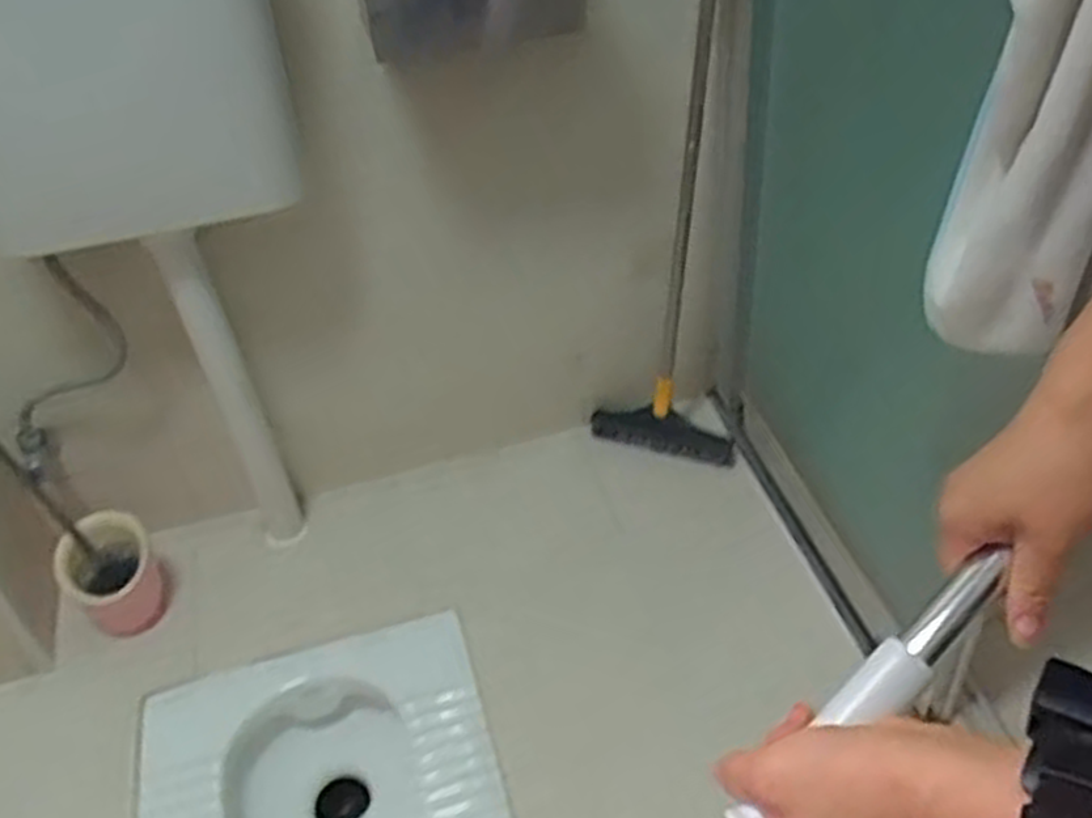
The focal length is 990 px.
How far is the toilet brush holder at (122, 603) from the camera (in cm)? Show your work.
Opposite edges: (111, 509), (111, 636)
Real span ≈ 17.1 cm
Apparent span = 636 - 509 = 127 px
Distance = focal length * real span / apparent span = 990 * 17.1 / 127 = 133.3 cm
